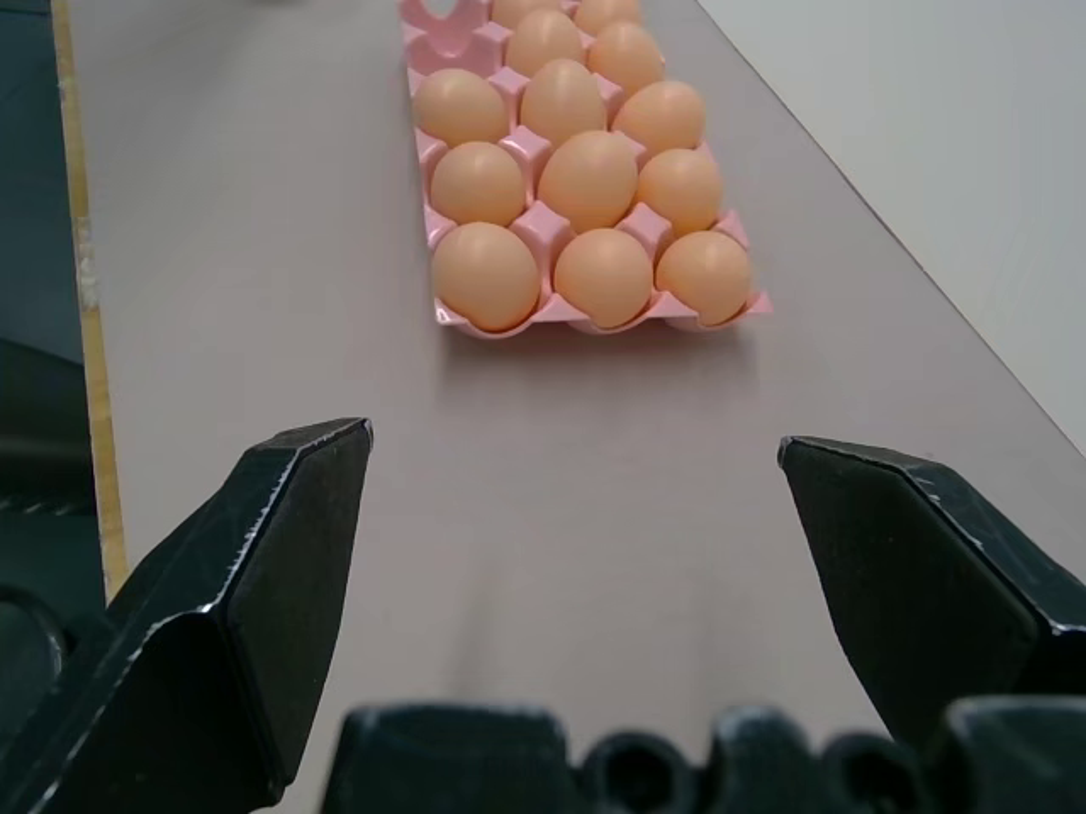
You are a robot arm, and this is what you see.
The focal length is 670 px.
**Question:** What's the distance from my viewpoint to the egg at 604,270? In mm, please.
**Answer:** around 254 mm

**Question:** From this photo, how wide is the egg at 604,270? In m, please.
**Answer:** around 0.038 m

